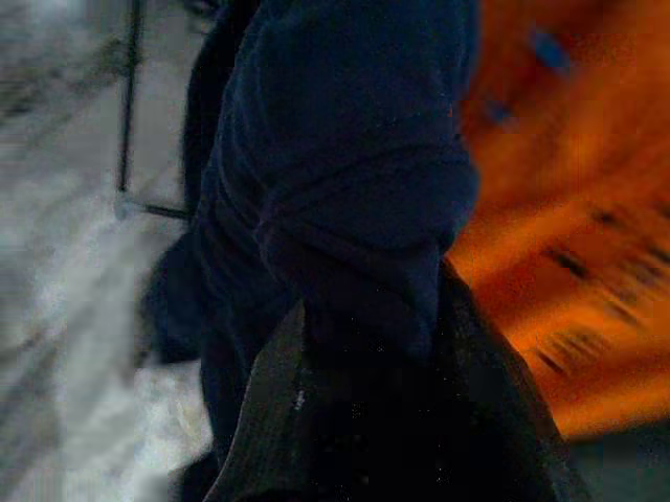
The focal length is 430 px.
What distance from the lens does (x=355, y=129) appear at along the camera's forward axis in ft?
0.220

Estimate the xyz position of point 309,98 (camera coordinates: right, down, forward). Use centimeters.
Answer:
(-0.4, -2.4, 7.0)

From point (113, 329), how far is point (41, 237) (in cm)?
22.1

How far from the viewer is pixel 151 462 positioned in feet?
2.109

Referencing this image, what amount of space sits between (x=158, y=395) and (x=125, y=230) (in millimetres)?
324

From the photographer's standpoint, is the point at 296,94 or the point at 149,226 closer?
the point at 296,94

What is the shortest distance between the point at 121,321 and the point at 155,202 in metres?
0.259

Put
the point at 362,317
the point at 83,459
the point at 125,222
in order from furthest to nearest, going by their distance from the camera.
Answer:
1. the point at 125,222
2. the point at 83,459
3. the point at 362,317

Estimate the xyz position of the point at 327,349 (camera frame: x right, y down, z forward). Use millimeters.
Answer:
(-1, 15, 61)

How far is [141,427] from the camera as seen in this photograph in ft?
2.177

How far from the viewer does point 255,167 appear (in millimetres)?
79

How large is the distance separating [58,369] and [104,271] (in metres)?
0.181

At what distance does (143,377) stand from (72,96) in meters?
0.643

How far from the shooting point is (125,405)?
671 millimetres

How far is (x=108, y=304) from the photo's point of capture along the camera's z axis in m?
0.742

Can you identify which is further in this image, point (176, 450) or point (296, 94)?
point (176, 450)

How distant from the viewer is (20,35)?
964mm

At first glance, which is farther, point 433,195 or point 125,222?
point 125,222

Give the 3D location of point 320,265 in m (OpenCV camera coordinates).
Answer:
(-0.002, 0.003, 0.065)

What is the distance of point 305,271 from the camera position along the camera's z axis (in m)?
0.066

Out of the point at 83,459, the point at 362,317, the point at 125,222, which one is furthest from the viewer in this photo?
the point at 125,222

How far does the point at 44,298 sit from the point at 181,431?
320 millimetres

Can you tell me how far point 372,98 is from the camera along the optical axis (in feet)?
0.219
